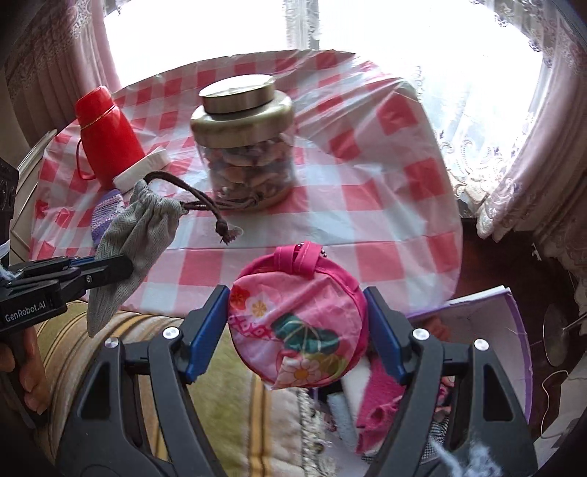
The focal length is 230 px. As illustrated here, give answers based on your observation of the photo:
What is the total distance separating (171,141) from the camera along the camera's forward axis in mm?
486

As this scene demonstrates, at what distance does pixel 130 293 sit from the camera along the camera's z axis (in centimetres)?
13.0

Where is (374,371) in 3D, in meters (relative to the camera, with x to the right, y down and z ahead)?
(0.090, 0.167, 0.212)

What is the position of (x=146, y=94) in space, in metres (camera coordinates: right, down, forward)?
(-0.463, -0.414, 0.490)

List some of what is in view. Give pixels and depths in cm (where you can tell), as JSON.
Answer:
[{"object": "gold-lidded jar", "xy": [246, 143], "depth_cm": 23.6}, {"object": "checked tablecloth", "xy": [367, 228], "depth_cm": 29.7}, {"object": "round pink floral pouch", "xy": [299, 323], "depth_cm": 9.8}, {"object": "red flask", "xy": [108, 136]}, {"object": "purple box", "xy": [514, 330]}]

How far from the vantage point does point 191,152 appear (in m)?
0.438

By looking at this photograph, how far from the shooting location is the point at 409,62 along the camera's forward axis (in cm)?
51.9

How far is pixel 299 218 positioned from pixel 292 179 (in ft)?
0.227

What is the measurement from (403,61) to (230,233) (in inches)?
30.15

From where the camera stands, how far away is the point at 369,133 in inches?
12.98

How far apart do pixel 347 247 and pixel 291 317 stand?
193 millimetres

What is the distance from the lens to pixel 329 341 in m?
0.094

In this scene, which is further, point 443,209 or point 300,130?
point 300,130

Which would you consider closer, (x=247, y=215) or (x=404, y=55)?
(x=247, y=215)

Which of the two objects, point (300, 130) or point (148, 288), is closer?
point (148, 288)

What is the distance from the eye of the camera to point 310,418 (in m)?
0.139

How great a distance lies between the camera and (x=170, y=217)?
144mm

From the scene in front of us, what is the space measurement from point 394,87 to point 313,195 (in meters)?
0.225
